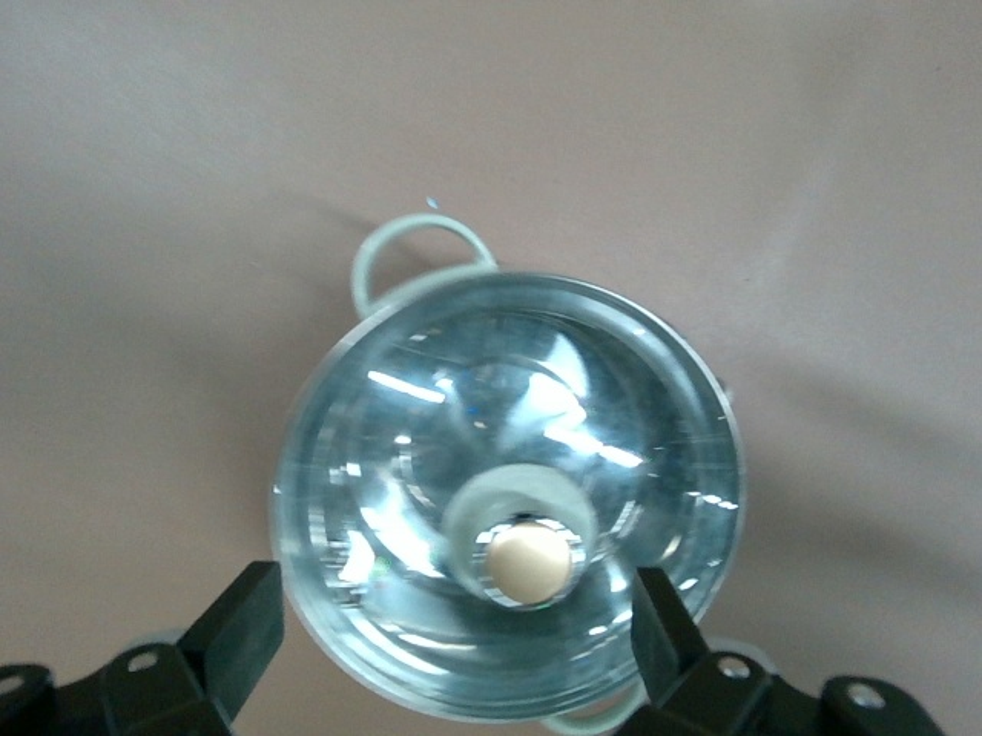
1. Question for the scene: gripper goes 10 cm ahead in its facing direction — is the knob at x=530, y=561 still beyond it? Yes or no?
No.
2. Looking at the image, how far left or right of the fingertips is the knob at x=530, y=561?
Right 24 mm.
